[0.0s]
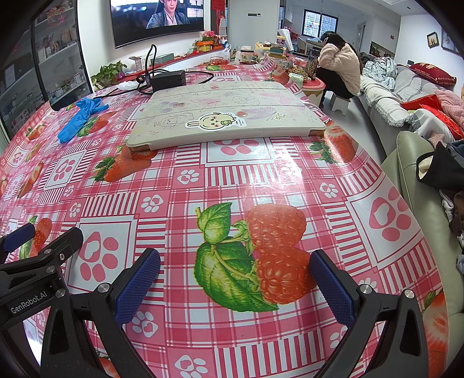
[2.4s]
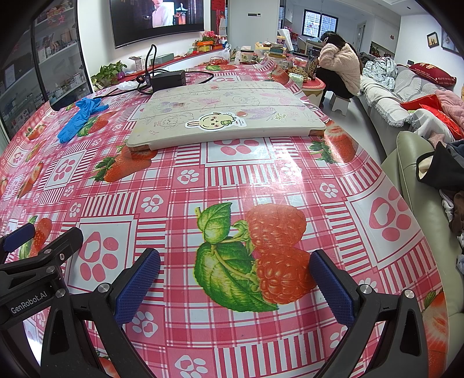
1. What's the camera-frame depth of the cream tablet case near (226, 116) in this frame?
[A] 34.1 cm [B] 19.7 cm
B
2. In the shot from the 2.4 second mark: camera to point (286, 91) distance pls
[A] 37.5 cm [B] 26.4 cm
B
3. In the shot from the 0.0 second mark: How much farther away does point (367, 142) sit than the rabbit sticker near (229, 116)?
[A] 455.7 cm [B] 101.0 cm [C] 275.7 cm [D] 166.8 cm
B
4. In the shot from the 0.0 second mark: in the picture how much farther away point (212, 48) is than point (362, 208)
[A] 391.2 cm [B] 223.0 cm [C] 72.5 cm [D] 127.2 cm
B
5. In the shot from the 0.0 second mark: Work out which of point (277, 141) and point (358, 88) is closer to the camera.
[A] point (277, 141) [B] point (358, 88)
A
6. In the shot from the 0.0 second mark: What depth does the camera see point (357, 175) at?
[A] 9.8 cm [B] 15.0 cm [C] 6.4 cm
B
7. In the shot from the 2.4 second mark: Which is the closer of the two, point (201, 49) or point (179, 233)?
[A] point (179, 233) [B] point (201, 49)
A
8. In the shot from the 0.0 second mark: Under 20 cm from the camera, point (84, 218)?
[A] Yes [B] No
A
